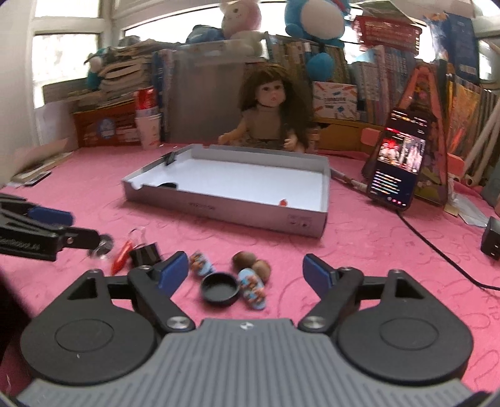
* **the black cap_width:** 0.03 meters
* **farther item, the printed capsule vs the lit phone:** The lit phone
